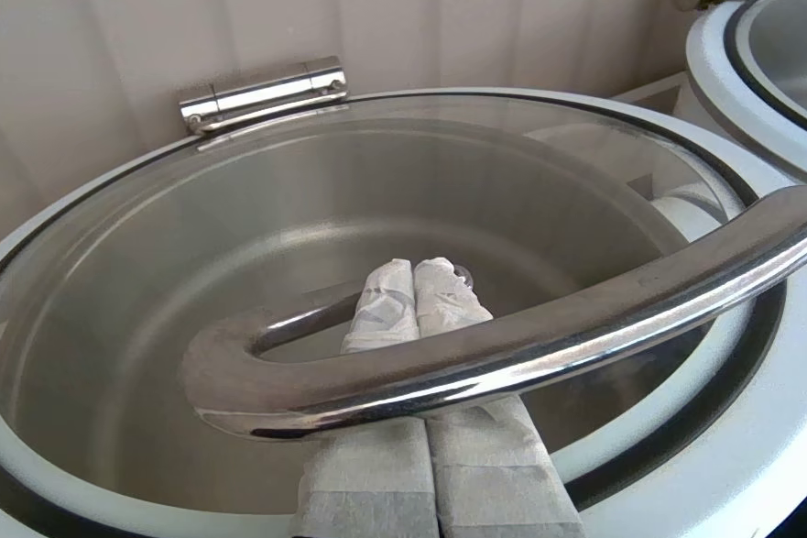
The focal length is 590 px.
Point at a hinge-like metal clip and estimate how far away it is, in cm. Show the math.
Location: (232, 102)
Edges: (182, 115), (344, 74)
Size in the image = sqrt((344 - 182)**2 + (115 - 74)**2) = 167 px
Real size ~ 11.9 cm
Distance = focal length * real size / size in the image = 590 * 11.9 / 167 = 42.0 cm
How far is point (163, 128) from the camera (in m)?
0.414
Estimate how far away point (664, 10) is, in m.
0.578
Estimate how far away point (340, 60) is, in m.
0.439
